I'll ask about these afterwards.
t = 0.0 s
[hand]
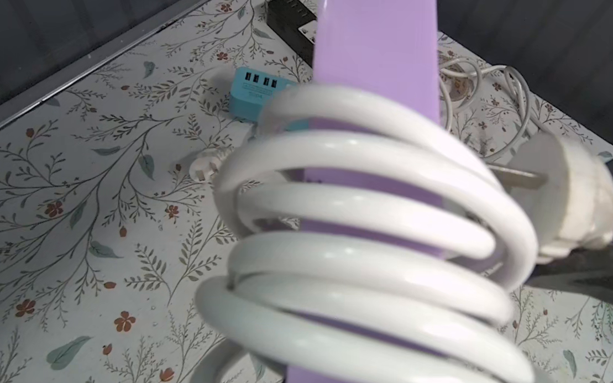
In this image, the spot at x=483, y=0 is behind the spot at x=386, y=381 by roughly 52.0 cm.
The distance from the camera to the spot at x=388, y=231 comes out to 6.6 cm.
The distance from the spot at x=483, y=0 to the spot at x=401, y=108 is 64.6 cm.
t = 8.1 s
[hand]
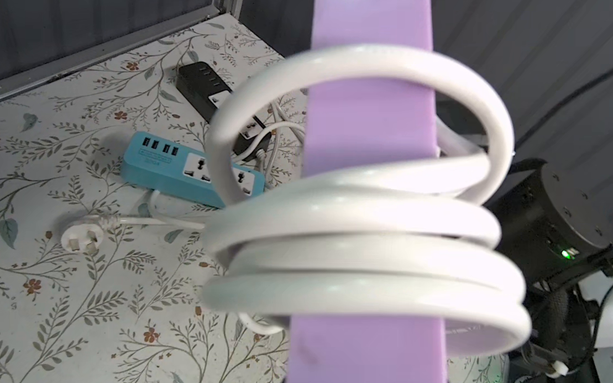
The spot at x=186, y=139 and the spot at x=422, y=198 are 50.6 cm apart.
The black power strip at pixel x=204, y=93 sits 55.8 cm from the camera.
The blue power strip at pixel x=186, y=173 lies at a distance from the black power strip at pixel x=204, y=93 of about 14.4 cm.
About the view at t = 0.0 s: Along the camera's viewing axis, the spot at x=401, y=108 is 7.1 cm out.
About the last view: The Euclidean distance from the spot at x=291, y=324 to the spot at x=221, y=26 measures 70.9 cm.
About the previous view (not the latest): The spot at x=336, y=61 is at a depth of 9.0 cm.
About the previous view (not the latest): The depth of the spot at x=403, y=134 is 7.1 cm.
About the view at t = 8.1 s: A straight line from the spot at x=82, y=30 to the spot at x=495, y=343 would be 64.2 cm long.
